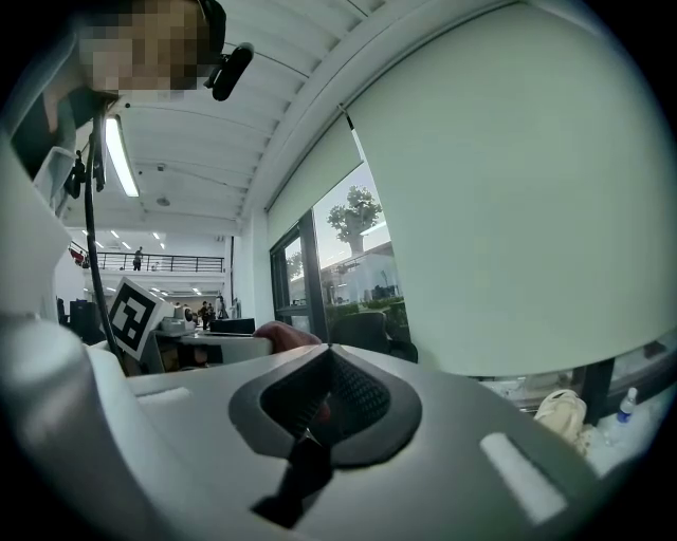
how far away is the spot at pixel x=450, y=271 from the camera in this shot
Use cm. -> 52.7 centimetres.
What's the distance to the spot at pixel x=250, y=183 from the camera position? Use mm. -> 2057 millimetres.
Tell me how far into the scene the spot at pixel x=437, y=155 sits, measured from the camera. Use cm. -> 53.8 centimetres.
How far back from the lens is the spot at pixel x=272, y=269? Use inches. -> 82.9 inches.
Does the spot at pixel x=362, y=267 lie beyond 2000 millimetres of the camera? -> No.
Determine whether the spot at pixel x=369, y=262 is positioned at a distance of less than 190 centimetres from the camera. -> Yes.
